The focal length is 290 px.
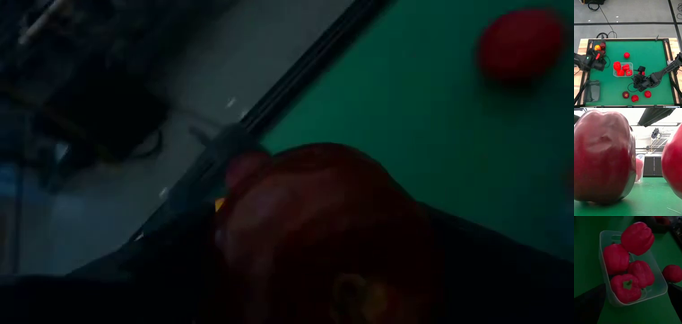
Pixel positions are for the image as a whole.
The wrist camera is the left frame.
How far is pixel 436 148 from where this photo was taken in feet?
1.042

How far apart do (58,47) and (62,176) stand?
1.110 metres

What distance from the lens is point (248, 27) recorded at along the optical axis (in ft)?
7.182

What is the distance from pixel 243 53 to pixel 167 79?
764 millimetres

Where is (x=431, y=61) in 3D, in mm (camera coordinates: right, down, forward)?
(182, -131, 367)

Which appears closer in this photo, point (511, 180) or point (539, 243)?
point (539, 243)

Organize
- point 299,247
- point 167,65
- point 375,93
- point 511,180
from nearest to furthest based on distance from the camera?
point 299,247 < point 511,180 < point 375,93 < point 167,65

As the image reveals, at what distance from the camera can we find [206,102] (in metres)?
2.047

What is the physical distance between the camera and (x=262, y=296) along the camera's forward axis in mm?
72

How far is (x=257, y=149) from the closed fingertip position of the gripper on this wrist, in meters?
0.287

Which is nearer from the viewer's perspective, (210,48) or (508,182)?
(508,182)

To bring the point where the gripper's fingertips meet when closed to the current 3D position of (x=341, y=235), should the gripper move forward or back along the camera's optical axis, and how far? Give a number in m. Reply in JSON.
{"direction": "back", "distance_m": 0.036}

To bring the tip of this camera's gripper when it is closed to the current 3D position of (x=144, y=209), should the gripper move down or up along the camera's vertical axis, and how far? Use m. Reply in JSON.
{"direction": "down", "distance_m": 0.268}

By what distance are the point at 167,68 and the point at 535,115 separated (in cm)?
266.1

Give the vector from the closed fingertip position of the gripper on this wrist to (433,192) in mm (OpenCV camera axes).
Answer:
(139, 9, 189)

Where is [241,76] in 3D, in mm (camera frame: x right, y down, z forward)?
(-324, -598, 1981)

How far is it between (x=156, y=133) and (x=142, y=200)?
1.719 ft

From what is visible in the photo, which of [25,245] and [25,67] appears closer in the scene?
[25,67]

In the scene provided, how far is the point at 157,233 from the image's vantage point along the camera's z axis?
0.252ft

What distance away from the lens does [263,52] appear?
1.979 m

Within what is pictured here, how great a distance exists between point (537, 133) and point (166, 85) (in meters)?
2.509

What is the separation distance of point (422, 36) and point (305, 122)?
0.644 feet

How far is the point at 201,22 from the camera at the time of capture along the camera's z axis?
2.568m

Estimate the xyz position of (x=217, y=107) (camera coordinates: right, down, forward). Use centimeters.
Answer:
(-48.4, -38.5, 195.9)

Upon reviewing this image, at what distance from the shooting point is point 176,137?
2.027 metres

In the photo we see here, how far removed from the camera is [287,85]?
0.445 meters

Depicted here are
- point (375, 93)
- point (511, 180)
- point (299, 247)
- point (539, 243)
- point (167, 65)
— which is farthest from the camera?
point (167, 65)
